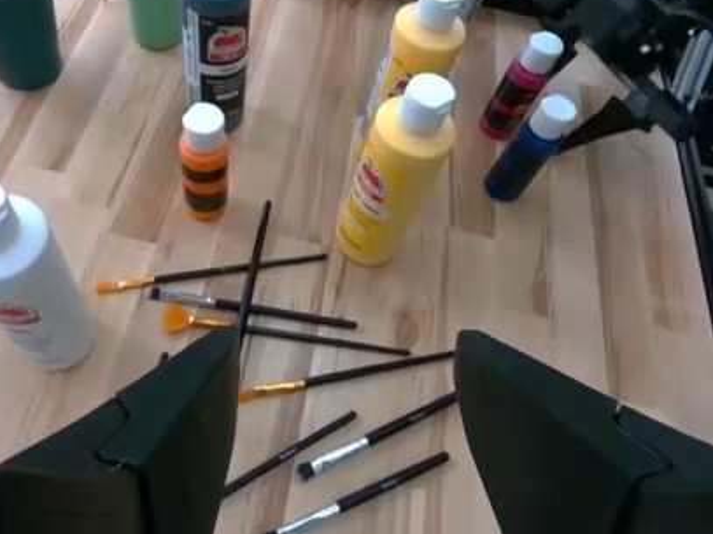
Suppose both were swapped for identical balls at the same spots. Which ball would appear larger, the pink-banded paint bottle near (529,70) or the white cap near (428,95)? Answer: the white cap
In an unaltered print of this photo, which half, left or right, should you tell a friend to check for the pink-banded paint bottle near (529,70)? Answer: right
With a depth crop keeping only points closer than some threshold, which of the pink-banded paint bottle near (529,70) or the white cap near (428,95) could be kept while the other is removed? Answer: the white cap
